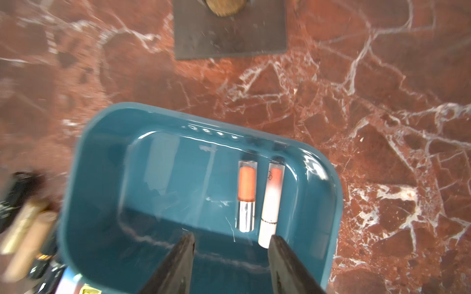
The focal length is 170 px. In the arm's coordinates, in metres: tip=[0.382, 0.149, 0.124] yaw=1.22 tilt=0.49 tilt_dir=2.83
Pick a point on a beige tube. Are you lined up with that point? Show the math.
Beige tube: at (48, 219)
Where the gripper would land: (233, 193)
Error right in the image: about -0.228 m
Error up in the image: about -0.030 m
Image right, in the arm's axes = (cos(yaw), sin(yaw)) = (cos(1.22), sin(1.22)) = (0.344, 0.939)
Image up, in the arm's axes = (-sin(yaw), cos(yaw)) = (-0.939, 0.344)
Move = error right * image right + error up * image up = -0.228 * (0.344, 0.939) + (-0.030) * (-0.939, 0.344) = (-0.050, -0.224) m
Target = tip + move = (0.382, 0.149) + (-0.050, -0.224) = (0.332, -0.075) m
Length of the move = sqrt((-0.050)^2 + (-0.224)^2) = 0.230 m
Lined up (within 0.02 m)? 0.230 >= 0.02, so no
